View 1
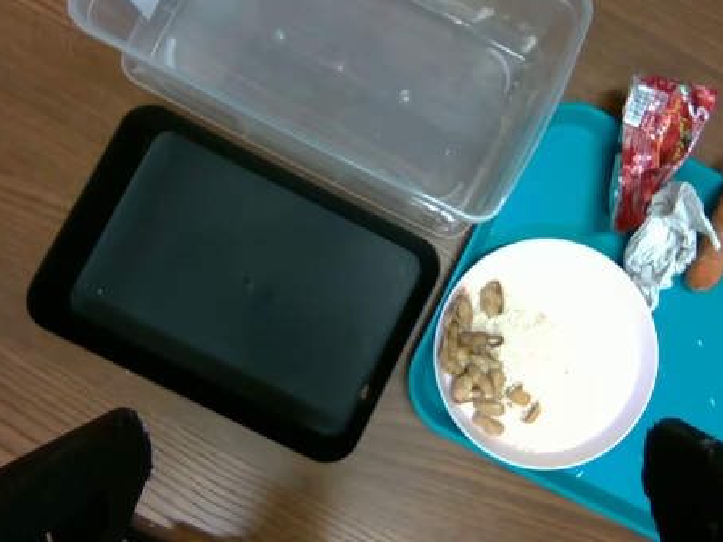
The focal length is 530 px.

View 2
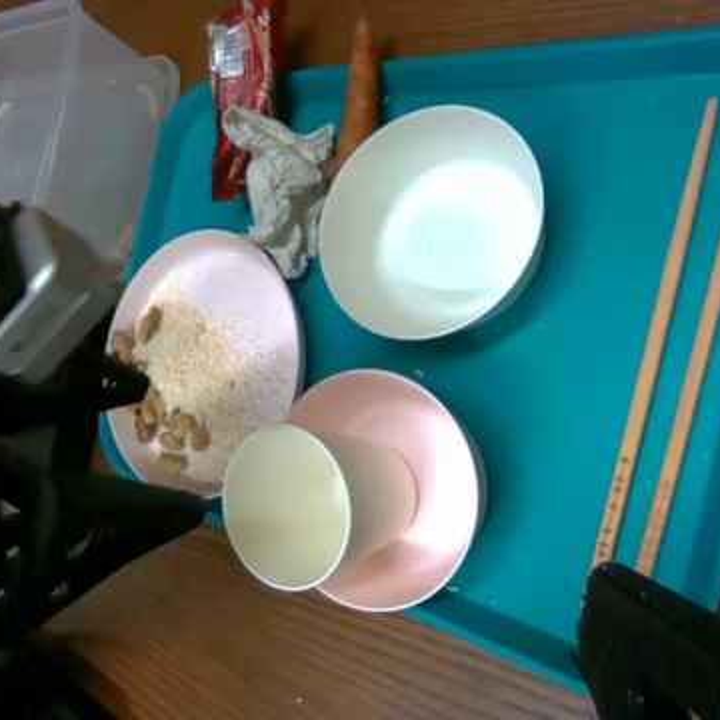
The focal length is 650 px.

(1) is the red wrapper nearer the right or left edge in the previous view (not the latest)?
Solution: Right.
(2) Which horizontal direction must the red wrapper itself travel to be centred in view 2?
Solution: Right.
